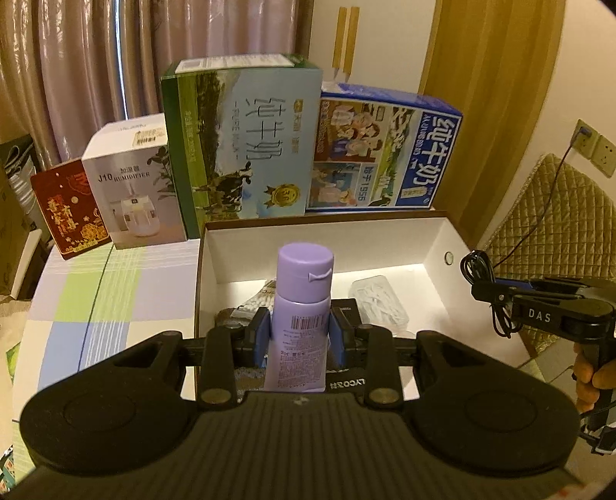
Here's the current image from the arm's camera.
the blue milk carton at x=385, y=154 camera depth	46.9cm.
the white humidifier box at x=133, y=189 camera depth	35.8cm.
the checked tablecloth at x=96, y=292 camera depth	36.1cm.
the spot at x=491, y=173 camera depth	71.6cm.
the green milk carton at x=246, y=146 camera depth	36.7cm.
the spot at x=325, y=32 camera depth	83.3cm.
